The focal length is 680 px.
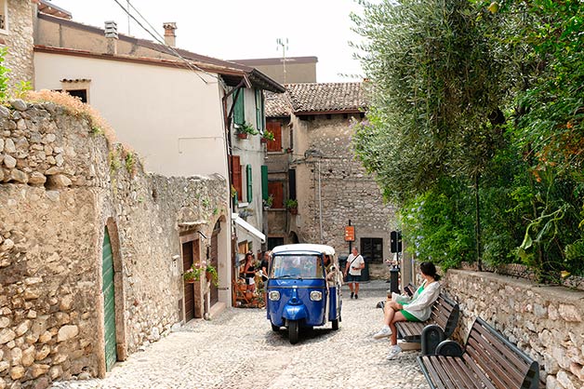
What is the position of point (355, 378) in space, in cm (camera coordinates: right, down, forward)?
(79, 228, 848)

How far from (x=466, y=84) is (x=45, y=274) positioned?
5.48 metres

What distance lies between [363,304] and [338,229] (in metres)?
11.1

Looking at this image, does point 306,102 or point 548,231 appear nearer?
point 548,231

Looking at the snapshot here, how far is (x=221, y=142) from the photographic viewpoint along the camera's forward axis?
19.4 metres

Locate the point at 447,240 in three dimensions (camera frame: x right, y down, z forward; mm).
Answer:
(2358, 697, 10328)

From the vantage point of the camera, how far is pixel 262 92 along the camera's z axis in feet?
86.6

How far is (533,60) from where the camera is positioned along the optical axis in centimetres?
791

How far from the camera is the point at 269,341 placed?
12.5 meters

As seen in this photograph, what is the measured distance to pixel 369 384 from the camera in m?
8.01

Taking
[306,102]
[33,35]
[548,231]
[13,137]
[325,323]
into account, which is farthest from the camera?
[306,102]

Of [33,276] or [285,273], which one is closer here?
[33,276]

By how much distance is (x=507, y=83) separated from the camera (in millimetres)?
8250

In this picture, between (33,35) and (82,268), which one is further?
(33,35)

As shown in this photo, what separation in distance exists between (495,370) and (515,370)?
0.56 m

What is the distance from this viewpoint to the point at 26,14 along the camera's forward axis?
711 inches

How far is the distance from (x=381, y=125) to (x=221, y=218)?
9.24m

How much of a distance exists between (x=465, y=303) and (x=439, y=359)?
2.17 m

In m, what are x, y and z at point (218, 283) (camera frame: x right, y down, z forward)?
(-2.06, 2.47, 19.00)

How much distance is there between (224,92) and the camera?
20109 mm

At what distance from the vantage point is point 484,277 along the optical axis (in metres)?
7.84

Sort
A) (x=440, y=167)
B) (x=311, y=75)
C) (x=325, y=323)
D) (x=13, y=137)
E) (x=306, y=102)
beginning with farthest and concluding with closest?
(x=311, y=75) > (x=306, y=102) > (x=325, y=323) > (x=440, y=167) > (x=13, y=137)

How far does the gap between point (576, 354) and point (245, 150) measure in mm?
19751
